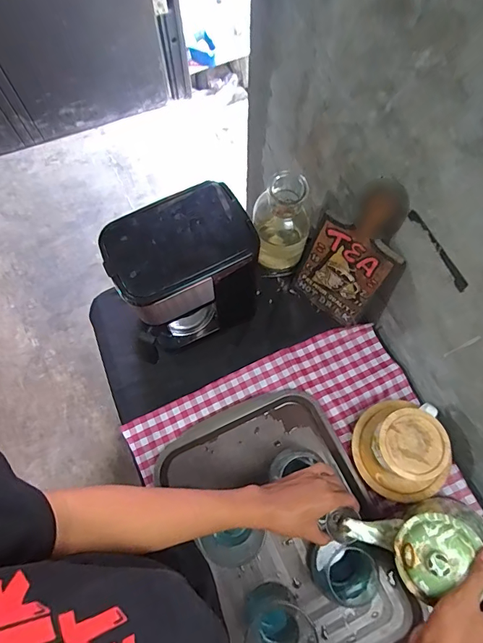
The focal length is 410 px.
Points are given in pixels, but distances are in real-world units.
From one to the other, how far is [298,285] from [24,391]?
1.162 m

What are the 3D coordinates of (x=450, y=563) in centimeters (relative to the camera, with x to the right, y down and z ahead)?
(22.8, 26.5, 44.3)

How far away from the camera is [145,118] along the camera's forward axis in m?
2.026

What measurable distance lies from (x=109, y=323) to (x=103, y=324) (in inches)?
0.43

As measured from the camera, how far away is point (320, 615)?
610 millimetres

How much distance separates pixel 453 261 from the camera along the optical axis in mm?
511

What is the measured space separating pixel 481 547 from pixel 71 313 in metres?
1.494

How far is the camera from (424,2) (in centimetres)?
40.4

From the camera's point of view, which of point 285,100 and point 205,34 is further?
point 205,34

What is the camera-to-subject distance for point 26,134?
5.796ft

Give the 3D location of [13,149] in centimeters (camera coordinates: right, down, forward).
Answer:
(-101.4, -76.7, 180.2)

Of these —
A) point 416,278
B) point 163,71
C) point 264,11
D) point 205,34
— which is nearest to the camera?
point 416,278

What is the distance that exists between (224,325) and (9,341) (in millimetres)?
1131

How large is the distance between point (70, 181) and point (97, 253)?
0.378 meters

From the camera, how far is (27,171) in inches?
70.08

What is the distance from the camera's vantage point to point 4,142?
175.2 cm

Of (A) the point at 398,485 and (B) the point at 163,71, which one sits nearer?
(A) the point at 398,485

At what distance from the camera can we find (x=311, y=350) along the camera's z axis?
758 millimetres

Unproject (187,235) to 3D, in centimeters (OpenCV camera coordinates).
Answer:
(-7.2, -11.5, 54.5)

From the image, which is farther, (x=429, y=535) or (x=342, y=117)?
(x=342, y=117)

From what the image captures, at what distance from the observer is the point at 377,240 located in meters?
0.599

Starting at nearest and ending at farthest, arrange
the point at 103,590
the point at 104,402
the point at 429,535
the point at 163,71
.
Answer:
1. the point at 103,590
2. the point at 429,535
3. the point at 104,402
4. the point at 163,71

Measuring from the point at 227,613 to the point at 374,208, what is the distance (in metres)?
0.636
